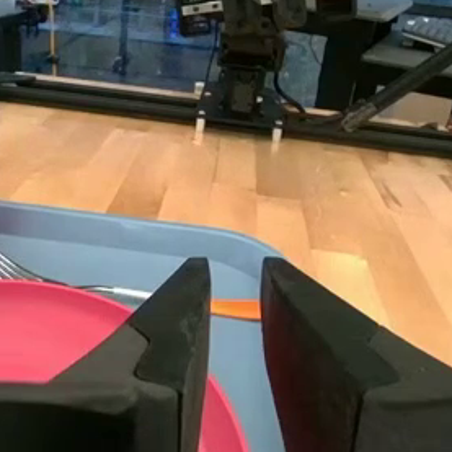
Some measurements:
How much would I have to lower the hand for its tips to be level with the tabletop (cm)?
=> 17.1 centimeters
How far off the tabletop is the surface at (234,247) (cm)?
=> 1.7 centimeters
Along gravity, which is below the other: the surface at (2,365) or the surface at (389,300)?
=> The surface at (389,300)
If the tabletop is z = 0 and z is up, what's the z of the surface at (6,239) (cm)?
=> 0.0 centimeters
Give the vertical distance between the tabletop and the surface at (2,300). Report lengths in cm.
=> 3.7 centimeters
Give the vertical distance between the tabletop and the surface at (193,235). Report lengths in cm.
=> 1.8 centimeters
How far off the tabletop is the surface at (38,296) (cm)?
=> 4.0 centimeters
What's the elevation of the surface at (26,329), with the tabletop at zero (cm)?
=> 2.8 centimeters
